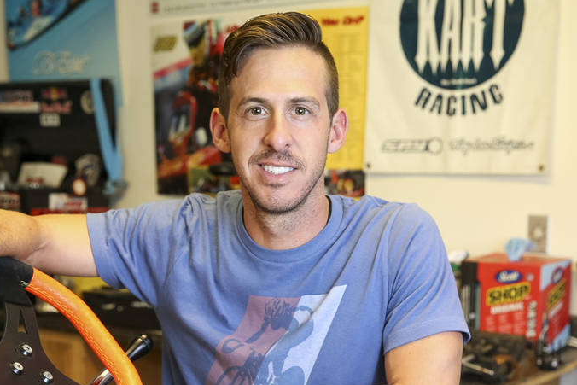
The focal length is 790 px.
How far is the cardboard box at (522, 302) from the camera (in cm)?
219.1
